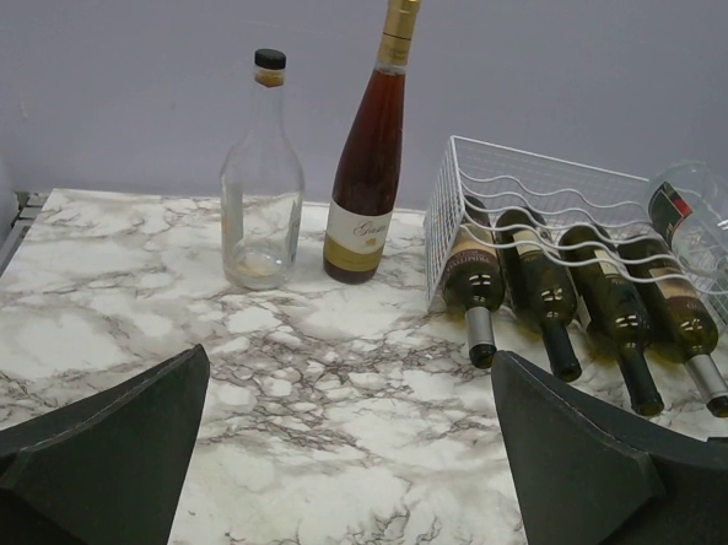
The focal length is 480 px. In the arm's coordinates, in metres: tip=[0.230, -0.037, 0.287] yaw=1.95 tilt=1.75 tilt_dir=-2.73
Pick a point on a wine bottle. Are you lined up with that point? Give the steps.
Wine bottle: at (368, 171)
Going straight down, the gripper lands: below the image
Error right in the image ≈ 0.027 m
Error up in the image ≈ 0.386 m
Image right, in the arm's axes = (cos(yaw), sin(yaw)) = (cos(1.95), sin(1.95)) = (-0.370, 0.929)
Image up, in the arm's axes = (-sin(yaw), cos(yaw)) = (-0.929, -0.370)
Move = error right × image right + error up × image up = 0.027 × (-0.370, 0.929) + 0.386 × (-0.929, -0.370) = (-0.369, -0.118) m
Target = tip + move = (0.230, -0.037) + (-0.369, -0.118) = (-0.139, -0.155) m
Length of the move = √((-0.369)² + (-0.118)²) = 0.387 m
Lined up (within 0.02 m)? 0.387 ≥ 0.02, so no
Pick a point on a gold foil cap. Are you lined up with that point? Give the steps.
Gold foil cap: at (400, 17)
Going straight down, the gripper lands: below the image
Error right in the image ≈ 0.030 m
Error up in the image ≈ 0.400 m
Image right, in the arm's axes = (cos(yaw), sin(yaw)) = (cos(1.95), sin(1.95)) = (-0.370, 0.929)
Image up, in the arm's axes = (-sin(yaw), cos(yaw)) = (-0.929, -0.370)
Move = error right × image right + error up × image up = 0.030 × (-0.370, 0.929) + 0.400 × (-0.929, -0.370) = (-0.383, -0.120) m
Target = tip + move = (0.230, -0.037) + (-0.383, -0.120) = (-0.153, -0.157) m
Length of the move = √((-0.383)² + (-0.120)²) = 0.401 m
Lined up (within 0.02 m)? 0.401 ≥ 0.02, so no
